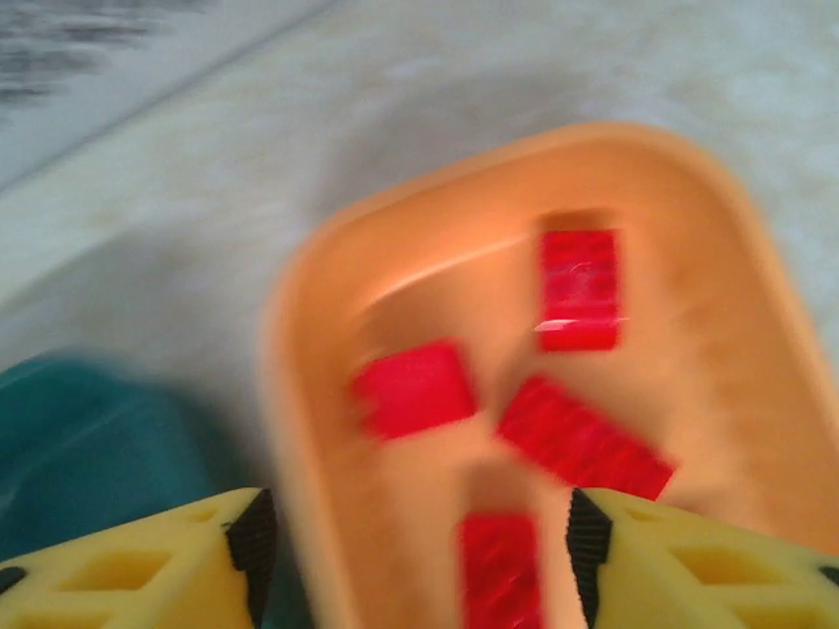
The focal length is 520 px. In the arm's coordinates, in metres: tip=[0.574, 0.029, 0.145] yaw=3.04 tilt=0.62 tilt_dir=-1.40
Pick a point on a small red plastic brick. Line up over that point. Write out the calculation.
Small red plastic brick: pixel (414, 389)
Going straight down, the gripper lands at: (478, 445)
Gap right in the image ≈ -0.022 m
Gap up in the image ≈ 0.024 m
Image right, in the arm's axes = (cos(yaw), sin(yaw)) = (cos(3.04), sin(3.04)) = (-0.995, 0.101)
Image up, in the arm's axes = (-sin(yaw), cos(yaw)) = (-0.101, -0.995)
Move = gap right × image right + gap up × image up = -0.022 × (-0.995, 0.101) + 0.024 × (-0.101, -0.995) = (0.019, -0.026) m
New position = tip + move = (0.574, 0.029) + (0.019, -0.026) = (0.593, 0.003) m
Length of the move = √(0.019² + (-0.026)²) = 0.032 m
Lined up already (within 0.02 m)? 0.032 ≥ 0.02, so no
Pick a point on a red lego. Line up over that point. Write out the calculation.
Red lego: pixel (560, 433)
Going straight down, the gripper lands at: (478, 445)
Gap right in the image ≈ 0.033 m
Gap up in the image ≈ 0.007 m
Image right, in the arm's axes = (cos(yaw), sin(yaw)) = (cos(3.04), sin(3.04)) = (-0.995, 0.101)
Image up, in the arm's axes = (-sin(yaw), cos(yaw)) = (-0.101, -0.995)
Move = gap right × image right + gap up × image up = 0.033 × (-0.995, 0.101) + 0.007 × (-0.101, -0.995) = (-0.034, -0.004) m
New position = tip + move = (0.574, 0.029) + (-0.034, -0.004) = (0.540, 0.025) m
Length of the move = √((-0.034)² + (-0.004)²) = 0.034 m
Lined up already (within 0.02 m)? 0.034 ≥ 0.02, so no
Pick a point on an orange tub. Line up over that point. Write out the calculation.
Orange tub: pixel (717, 374)
Going straight down, the gripper lands at: (478, 445)
Gap right in the image ≈ 0.096 m
Gap up in the image ≈ 0.030 m
Image right, in the arm's axes = (cos(yaw), sin(yaw)) = (cos(3.04), sin(3.04)) = (-0.995, 0.101)
Image up, in the arm's axes = (-sin(yaw), cos(yaw)) = (-0.101, -0.995)
Move = gap right × image right + gap up × image up = 0.096 × (-0.995, 0.101) + 0.030 × (-0.101, -0.995) = (-0.099, -0.020) m
New position = tip + move = (0.574, 0.029) + (-0.099, -0.020) = (0.475, 0.009) m
Length of the move = √((-0.099)² + (-0.020)²) = 0.101 m
Lined up already (within 0.02 m)? 0.101 ≥ 0.02, so no
